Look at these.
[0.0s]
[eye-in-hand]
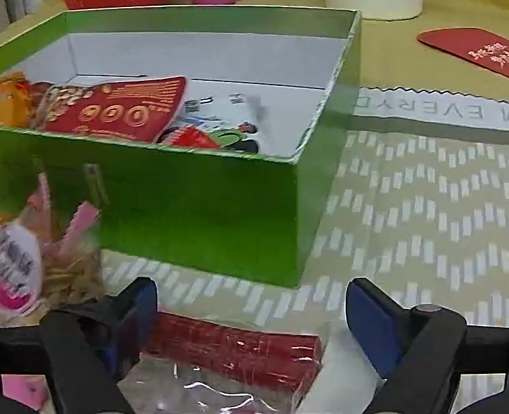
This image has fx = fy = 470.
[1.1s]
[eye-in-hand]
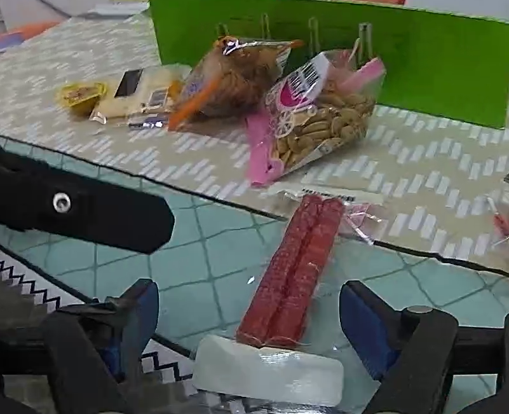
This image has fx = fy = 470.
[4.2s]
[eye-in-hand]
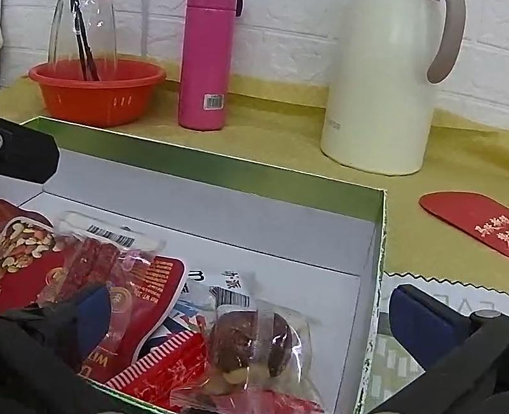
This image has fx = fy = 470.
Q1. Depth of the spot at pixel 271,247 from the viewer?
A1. 33.8 cm

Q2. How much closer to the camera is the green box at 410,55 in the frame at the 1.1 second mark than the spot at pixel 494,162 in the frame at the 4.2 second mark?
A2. 31.7 cm

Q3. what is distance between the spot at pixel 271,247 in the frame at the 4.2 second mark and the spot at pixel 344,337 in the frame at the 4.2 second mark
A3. 9.3 cm

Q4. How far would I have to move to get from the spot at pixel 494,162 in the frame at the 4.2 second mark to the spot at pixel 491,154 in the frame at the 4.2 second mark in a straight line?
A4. 1.2 cm

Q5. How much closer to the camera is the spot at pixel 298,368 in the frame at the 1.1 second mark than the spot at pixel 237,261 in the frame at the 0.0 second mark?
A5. 7.7 cm

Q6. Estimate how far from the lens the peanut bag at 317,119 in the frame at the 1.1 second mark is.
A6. 23.9 cm

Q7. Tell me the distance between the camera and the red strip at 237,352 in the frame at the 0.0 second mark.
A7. 13.8 cm

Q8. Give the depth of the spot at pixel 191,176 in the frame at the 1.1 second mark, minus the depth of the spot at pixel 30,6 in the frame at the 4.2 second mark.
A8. -42.8 cm

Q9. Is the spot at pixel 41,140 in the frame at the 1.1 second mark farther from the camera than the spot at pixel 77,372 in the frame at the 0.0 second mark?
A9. yes

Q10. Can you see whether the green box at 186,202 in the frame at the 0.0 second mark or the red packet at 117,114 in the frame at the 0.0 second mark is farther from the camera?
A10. the red packet

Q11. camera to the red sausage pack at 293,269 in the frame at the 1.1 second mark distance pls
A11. 18.0 cm

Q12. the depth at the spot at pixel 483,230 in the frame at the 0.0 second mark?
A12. 23.2 cm

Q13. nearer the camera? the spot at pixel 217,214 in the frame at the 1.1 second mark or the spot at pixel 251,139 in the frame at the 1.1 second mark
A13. the spot at pixel 217,214 in the frame at the 1.1 second mark

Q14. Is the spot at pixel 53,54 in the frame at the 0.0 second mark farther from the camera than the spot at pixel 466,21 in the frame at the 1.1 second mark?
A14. yes

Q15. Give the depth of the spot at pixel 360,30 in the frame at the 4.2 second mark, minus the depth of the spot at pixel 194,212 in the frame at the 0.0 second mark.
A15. 30.1 cm

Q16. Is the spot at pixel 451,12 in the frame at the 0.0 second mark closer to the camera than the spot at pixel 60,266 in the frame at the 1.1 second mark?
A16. no

